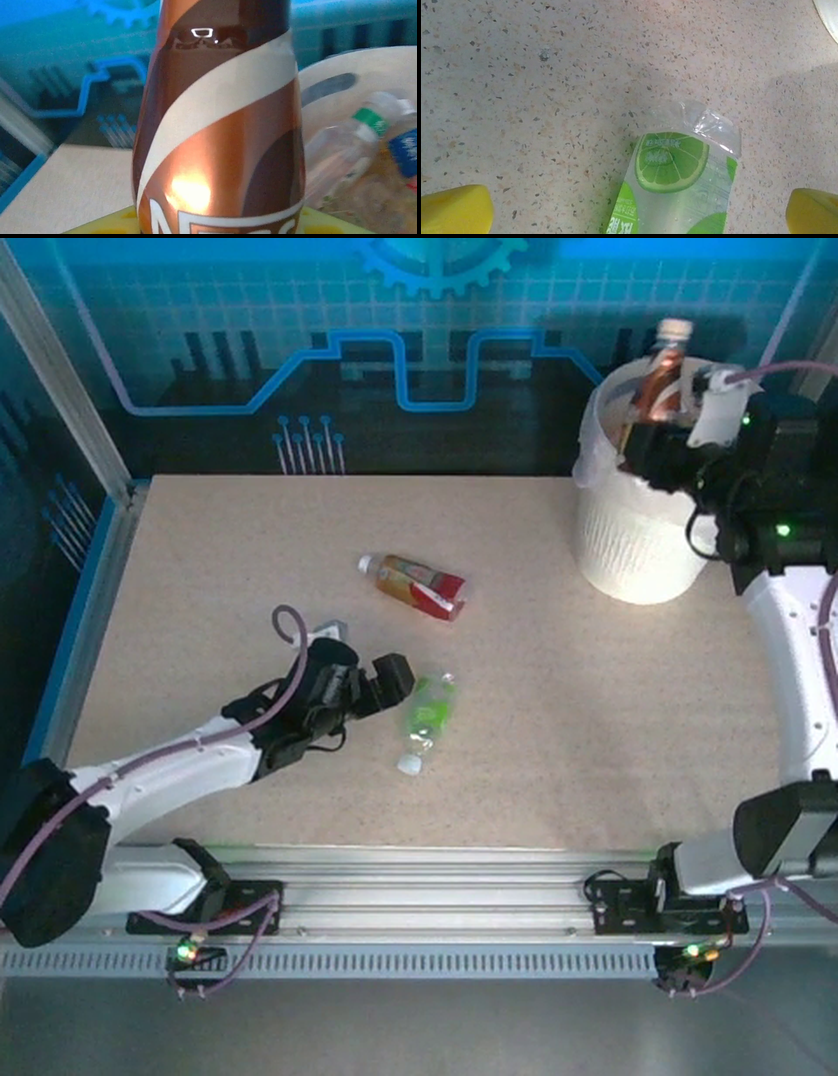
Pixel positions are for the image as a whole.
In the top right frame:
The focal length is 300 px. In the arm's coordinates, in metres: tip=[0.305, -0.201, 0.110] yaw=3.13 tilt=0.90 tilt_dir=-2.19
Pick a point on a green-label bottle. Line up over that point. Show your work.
Green-label bottle: at (677, 209)
Spot straight below the gripper: (540, 184)
Gap right in the picture ~ 0.054 m
Gap up in the picture ~ -0.010 m
Picture right, in the arm's axes = (cos(yaw), sin(yaw)) = (cos(3.13), sin(3.13)) = (-1.000, 0.012)
Picture up, in the arm's axes = (-sin(yaw), cos(yaw)) = (-0.012, -1.000)
Move = gap right * picture right + gap up * picture up = 0.054 * (-1.000, 0.012) + (-0.010) * (-0.012, -1.000) = (-0.054, 0.011) m
Target = tip + move = (0.305, -0.201) + (-0.054, 0.011) = (0.251, -0.190) m
Distance to move = sqrt((-0.054)**2 + 0.011**2) = 0.055 m
Already lined up (within 0.02 m)? 0.055 >= 0.02, so no
